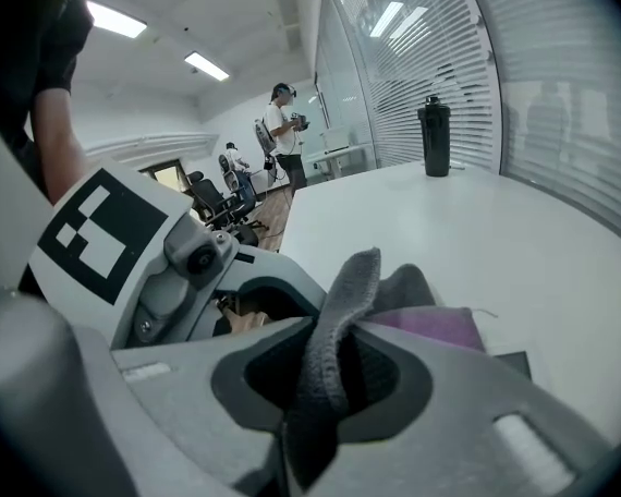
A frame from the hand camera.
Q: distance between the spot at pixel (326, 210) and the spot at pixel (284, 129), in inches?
71.4 in
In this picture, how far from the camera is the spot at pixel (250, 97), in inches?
119.3 in
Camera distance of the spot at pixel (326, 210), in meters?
0.381 m
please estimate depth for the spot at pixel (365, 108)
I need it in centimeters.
107.0 cm
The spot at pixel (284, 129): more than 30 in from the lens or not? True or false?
True
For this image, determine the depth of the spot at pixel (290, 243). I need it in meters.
0.306 m
